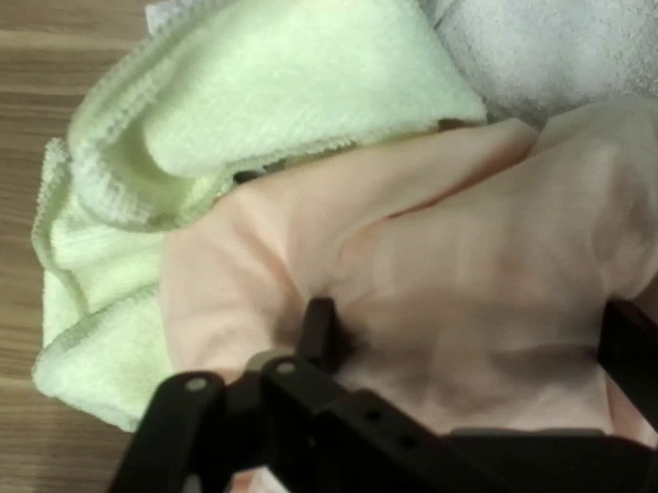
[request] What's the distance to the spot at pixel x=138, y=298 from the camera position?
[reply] 21.4 cm
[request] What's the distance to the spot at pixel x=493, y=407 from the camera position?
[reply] 13.7 cm
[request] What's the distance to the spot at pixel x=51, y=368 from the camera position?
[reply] 21.6 cm
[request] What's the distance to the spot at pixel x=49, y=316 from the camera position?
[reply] 24.7 cm
